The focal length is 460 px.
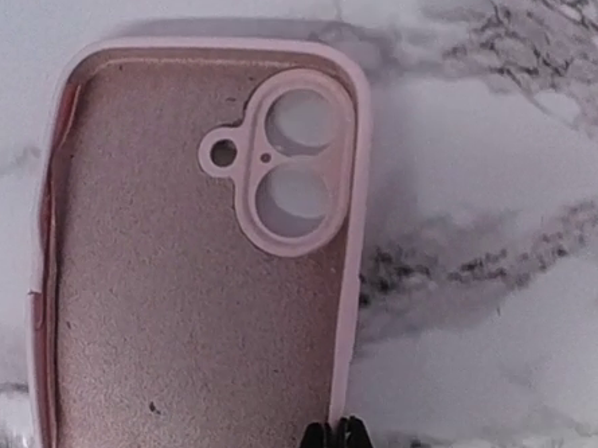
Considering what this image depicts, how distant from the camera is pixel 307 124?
0.342 ft

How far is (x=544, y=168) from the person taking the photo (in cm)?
10.5

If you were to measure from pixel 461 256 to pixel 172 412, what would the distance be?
0.259 feet

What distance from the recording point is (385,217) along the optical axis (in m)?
0.106

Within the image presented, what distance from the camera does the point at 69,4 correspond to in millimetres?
109

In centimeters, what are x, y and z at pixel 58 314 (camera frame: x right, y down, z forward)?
(-6.1, 2.3, 10.6)

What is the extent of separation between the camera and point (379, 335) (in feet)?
0.349

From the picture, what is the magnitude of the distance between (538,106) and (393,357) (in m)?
0.073

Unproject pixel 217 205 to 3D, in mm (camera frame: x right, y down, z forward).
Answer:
(-19, -4, 104)

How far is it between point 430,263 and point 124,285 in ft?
0.239

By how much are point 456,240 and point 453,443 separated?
0.174 ft

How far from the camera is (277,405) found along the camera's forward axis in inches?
3.98

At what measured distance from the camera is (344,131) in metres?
0.103

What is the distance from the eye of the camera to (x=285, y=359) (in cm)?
10.1

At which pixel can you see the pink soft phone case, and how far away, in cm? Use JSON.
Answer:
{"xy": [199, 332], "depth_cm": 10.3}
